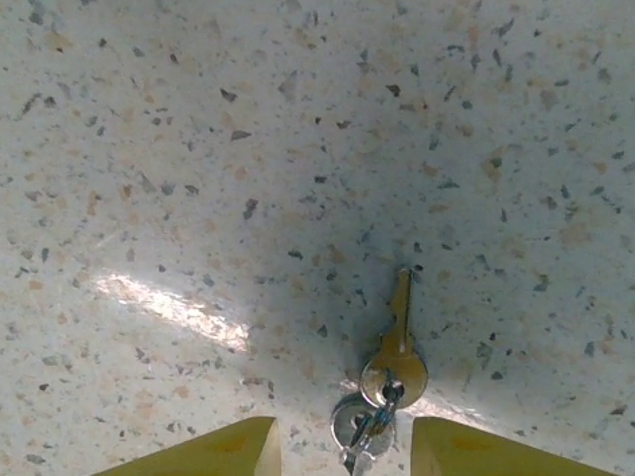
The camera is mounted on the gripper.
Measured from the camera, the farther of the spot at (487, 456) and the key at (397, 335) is the key at (397, 335).
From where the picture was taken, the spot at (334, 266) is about 106mm away.
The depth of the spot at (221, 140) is 103mm.
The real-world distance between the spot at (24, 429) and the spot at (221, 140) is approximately 84mm.
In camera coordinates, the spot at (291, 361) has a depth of 112mm.
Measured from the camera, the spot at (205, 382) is 115mm away.
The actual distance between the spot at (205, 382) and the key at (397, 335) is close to 44mm.
